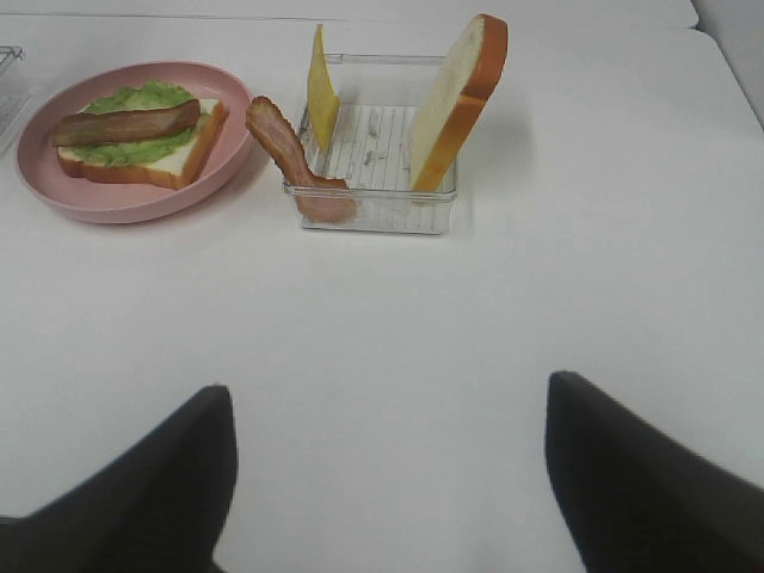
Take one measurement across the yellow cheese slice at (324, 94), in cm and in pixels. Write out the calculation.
True size ≈ 9.2 cm
Edge pixels: (324, 47), (324, 151)
Apparent size = 151 − 47 = 104 px
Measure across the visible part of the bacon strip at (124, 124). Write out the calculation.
True size ≈ 12.4 cm
Edge pixels: (54, 133), (199, 116)
Apparent size = √((199 − 54)² + (133 − 116)²) = 146 px
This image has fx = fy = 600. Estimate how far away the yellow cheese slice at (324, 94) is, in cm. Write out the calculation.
Distance = focal length × true size ÷ apparent size = 600 × 9.2 ÷ 104 = 53.1 cm
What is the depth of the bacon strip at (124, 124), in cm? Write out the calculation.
Distance = focal length × true size ÷ apparent size = 600 × 12.4 ÷ 146 = 51.0 cm
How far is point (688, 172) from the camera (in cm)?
51.6
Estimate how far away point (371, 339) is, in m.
0.42
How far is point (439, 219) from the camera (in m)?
0.46
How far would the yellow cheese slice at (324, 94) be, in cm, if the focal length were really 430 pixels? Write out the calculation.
Distance = focal length × true size ÷ apparent size = 430 × 9.2 ÷ 104 = 38.0 cm
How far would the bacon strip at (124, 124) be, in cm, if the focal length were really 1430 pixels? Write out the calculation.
Distance = focal length × true size ÷ apparent size = 1430 × 12.4 ÷ 146 = 121.5 cm
